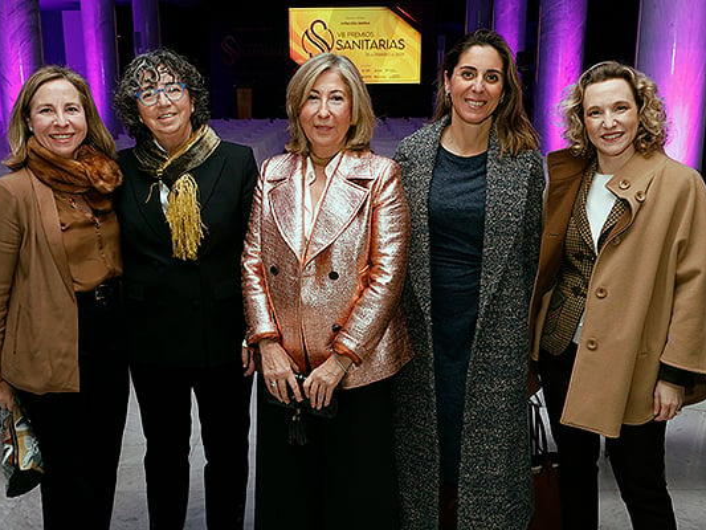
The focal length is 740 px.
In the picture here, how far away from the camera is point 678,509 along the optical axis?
9.89 feet

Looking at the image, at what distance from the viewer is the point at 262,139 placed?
30.5ft

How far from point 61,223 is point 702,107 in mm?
4940

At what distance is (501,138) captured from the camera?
2.19 metres

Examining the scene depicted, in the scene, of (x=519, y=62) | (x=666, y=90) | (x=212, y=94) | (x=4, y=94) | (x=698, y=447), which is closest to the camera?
(x=698, y=447)

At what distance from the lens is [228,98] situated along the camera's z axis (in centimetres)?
2353

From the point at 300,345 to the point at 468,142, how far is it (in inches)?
30.7

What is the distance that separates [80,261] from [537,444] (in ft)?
5.91

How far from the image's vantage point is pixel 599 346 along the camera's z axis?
211 centimetres

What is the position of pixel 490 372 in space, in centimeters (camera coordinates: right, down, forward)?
(41, 32, 219)

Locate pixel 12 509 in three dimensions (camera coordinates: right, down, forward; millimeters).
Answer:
(-1391, 998, 2997)

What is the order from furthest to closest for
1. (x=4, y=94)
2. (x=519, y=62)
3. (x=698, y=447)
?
(x=519, y=62)
(x=4, y=94)
(x=698, y=447)

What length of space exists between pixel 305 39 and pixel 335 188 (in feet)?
66.1

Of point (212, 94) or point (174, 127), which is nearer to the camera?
point (174, 127)

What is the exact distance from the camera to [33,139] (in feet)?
7.11

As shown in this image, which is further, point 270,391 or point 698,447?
point 698,447

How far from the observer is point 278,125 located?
15.0 m

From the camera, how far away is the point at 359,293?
205cm

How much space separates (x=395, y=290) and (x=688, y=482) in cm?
200

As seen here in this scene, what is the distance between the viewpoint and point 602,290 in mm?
2098

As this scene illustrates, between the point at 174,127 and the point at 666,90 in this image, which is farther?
the point at 666,90

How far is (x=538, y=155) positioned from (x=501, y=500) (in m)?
1.05

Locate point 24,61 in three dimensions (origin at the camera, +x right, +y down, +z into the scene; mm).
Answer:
(-3689, -2283, 8240)
